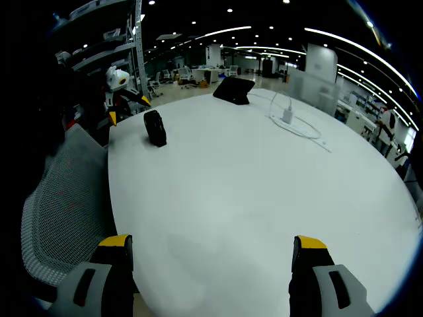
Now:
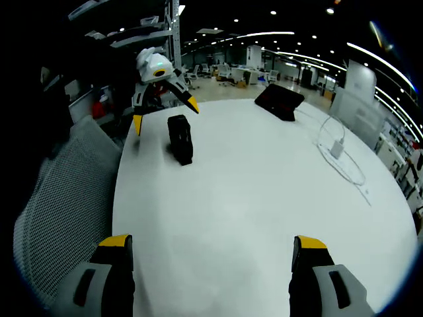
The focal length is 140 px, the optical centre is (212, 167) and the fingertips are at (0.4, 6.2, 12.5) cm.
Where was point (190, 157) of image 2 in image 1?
[165, 140]
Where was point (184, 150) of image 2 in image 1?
[159, 136]
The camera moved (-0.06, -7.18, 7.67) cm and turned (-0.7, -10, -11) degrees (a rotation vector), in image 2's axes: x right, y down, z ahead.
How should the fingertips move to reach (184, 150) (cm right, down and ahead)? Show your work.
Match in image 1: (159, 136)
Lens distortion: too large to triangulate
Depth by eye ≈ 29.2 cm
Right of the camera ≈ -6.1 cm
Down from the camera ≈ -3.6 cm
Offset = (right, down, depth) − fingertips = (-6.1, -3.6, 29.2) − (0.4, 6.2, 12.5) = (-6.5, -9.8, 16.7) cm
Would the fingertips close on that exact spot? no
